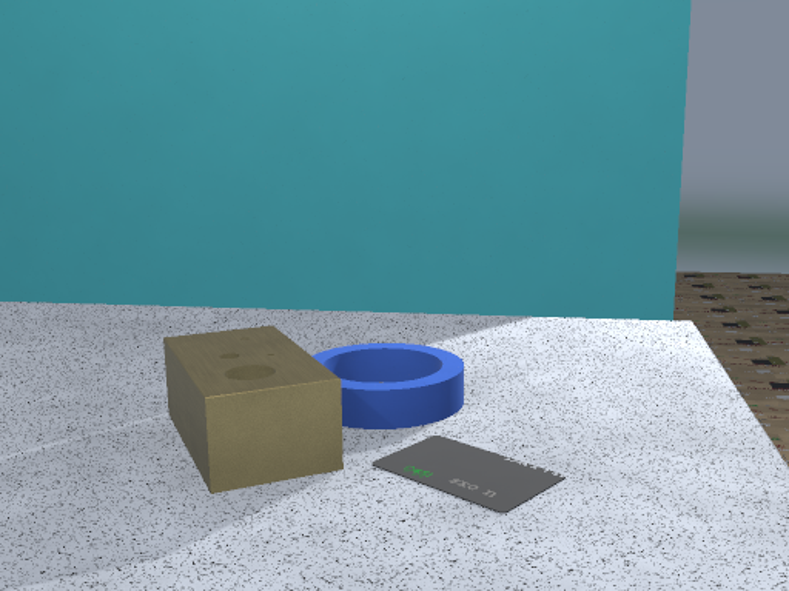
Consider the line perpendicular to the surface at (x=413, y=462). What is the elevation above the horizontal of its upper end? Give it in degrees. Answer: 90
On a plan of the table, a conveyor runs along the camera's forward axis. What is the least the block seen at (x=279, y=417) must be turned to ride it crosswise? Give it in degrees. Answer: 66
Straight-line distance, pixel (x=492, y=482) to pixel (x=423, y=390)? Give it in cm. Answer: 9.0
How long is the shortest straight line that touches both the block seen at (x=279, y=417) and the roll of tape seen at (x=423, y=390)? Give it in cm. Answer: 0.9
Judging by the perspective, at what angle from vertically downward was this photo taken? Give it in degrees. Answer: 78
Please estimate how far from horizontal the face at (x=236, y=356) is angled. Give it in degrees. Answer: 3
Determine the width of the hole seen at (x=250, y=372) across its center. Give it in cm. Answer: 2.6
